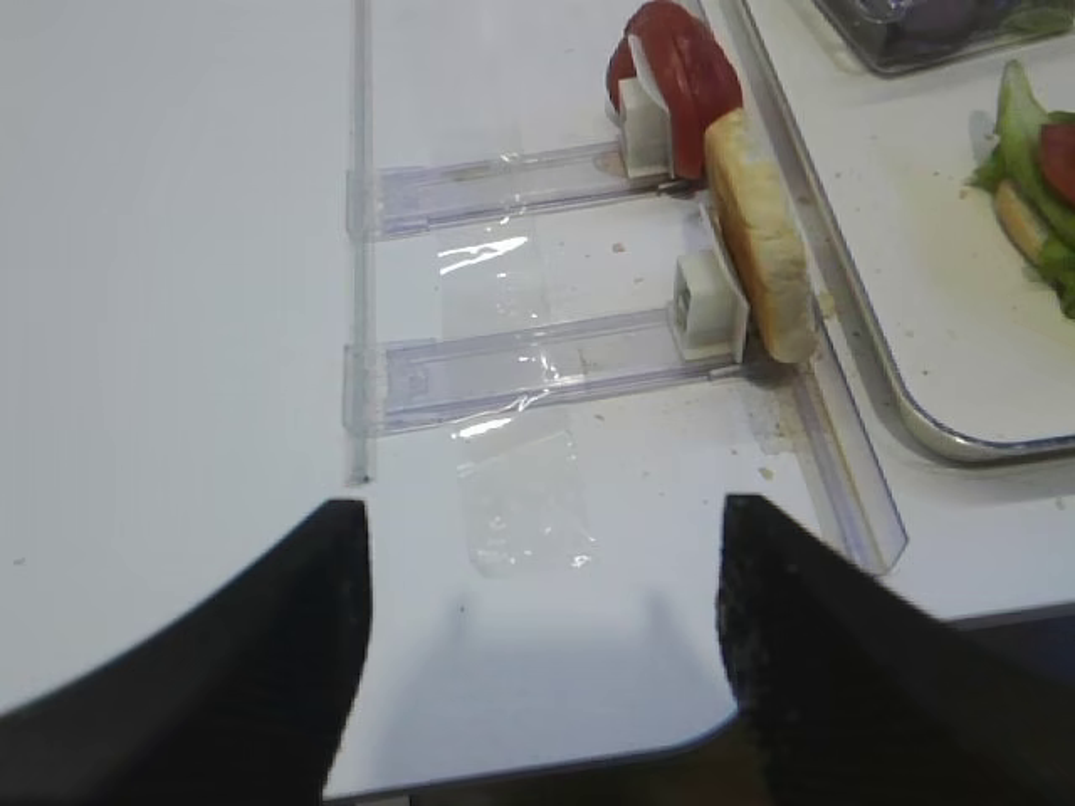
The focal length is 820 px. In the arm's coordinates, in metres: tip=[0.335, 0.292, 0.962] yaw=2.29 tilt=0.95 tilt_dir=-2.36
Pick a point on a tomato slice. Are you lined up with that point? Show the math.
Tomato slice: at (1050, 158)
Spot straight below the gripper: (589, 734)
Error right in the picture ≈ 0.184 m
Error up in the picture ≈ 0.191 m
Picture right, in the arm's axes = (cos(yaw), sin(yaw)) = (cos(2.29), sin(2.29)) = (-0.659, 0.752)
Picture up, in the arm's axes = (-sin(yaw), cos(yaw)) = (-0.752, -0.659)
Move = error right × picture right + error up × picture up = 0.184 × (-0.659, 0.752) + 0.191 × (-0.752, -0.659) = (-0.265, 0.012) m
New position = tip + move = (0.335, 0.292) + (-0.265, 0.012) = (0.070, 0.304) m
Length of the move = √((-0.265)² + 0.012²) = 0.265 m
Lined up (within 0.02 m)? 0.265 ≥ 0.02, so no
